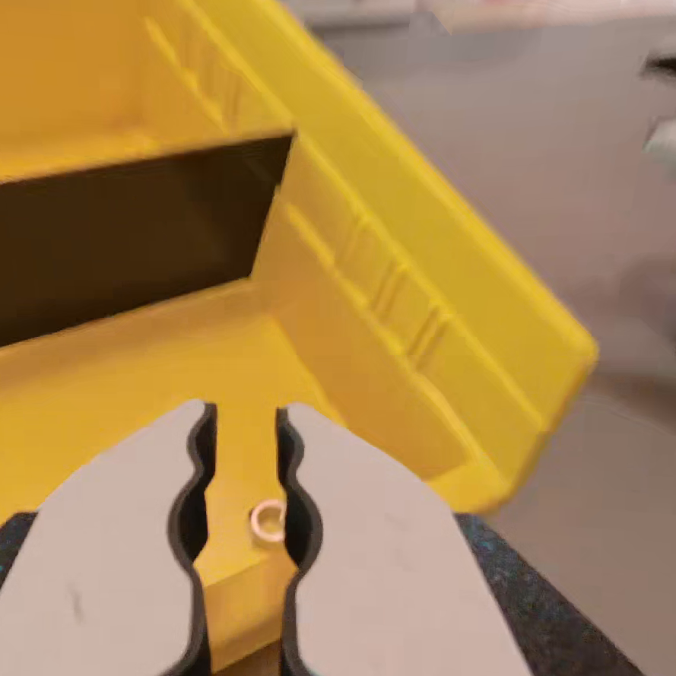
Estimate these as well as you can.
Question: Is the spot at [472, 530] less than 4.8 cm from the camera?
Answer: No

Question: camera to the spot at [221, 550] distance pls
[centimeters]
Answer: 21 cm

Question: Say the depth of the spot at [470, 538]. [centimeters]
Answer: 9 cm

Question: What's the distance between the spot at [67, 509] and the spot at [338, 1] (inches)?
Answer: 19 in

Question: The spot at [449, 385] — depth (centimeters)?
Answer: 21 cm

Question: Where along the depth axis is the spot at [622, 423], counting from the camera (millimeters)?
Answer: 301 mm

